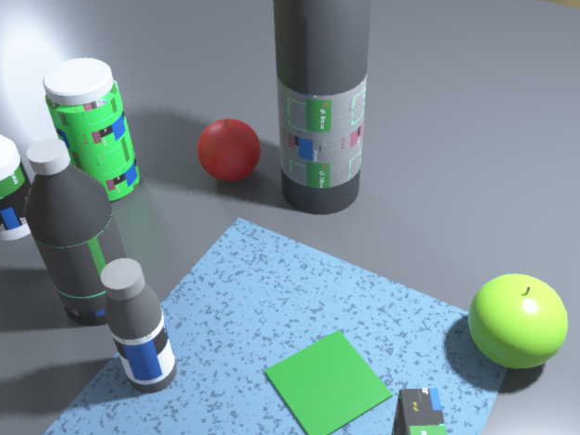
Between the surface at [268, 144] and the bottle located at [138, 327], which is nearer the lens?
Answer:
the bottle located at [138, 327]
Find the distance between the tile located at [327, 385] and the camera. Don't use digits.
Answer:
fifty-six centimetres
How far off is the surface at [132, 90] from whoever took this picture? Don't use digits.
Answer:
ninety centimetres
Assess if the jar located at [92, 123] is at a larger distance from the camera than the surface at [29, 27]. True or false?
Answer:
false
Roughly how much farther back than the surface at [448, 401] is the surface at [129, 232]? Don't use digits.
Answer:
fifteen centimetres
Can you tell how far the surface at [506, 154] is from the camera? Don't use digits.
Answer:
seventy-eight centimetres
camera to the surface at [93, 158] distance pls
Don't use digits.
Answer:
sixty-nine centimetres
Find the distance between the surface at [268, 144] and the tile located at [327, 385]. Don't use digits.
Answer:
thirty-four centimetres
